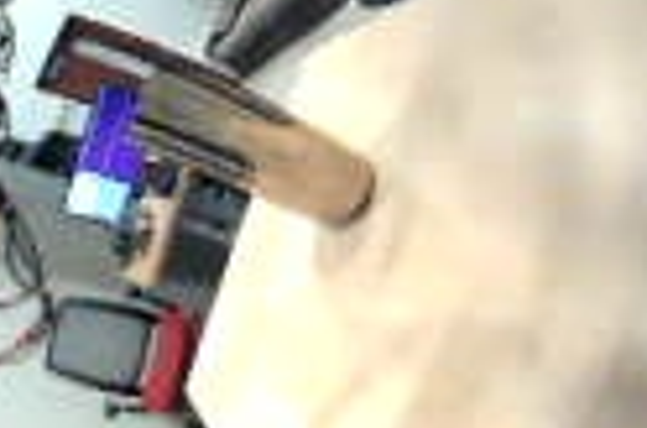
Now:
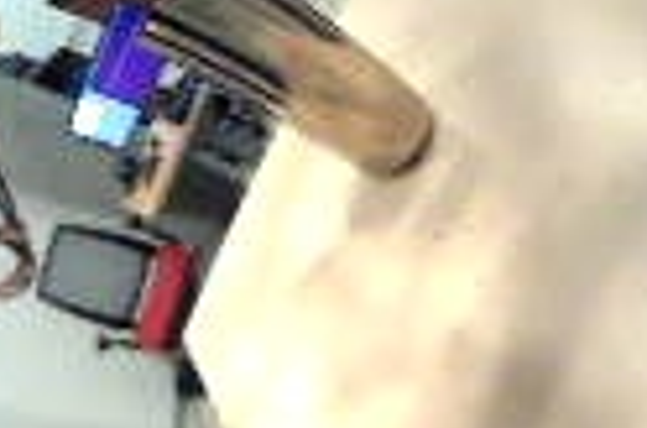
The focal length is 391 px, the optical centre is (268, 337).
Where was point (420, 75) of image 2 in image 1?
[362, 135]
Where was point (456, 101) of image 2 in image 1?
[396, 154]
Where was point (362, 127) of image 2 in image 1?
[316, 189]
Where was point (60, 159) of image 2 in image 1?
[59, 236]
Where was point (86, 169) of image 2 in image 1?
[84, 245]
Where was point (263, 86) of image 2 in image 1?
[231, 166]
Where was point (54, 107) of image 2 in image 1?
[49, 187]
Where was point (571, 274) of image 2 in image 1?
[494, 281]
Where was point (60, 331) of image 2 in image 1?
[71, 402]
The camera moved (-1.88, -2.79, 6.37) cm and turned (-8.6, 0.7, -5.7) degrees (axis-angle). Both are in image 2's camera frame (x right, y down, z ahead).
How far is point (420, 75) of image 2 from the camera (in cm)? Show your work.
Same point in image 1: (362, 135)
Lens distortion: too large to triangulate
Estimated depth ≈ 38.0 cm
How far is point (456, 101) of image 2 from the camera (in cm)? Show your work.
Same point in image 1: (396, 154)
Lens distortion: too large to triangulate
Estimated depth ≈ 33.2 cm
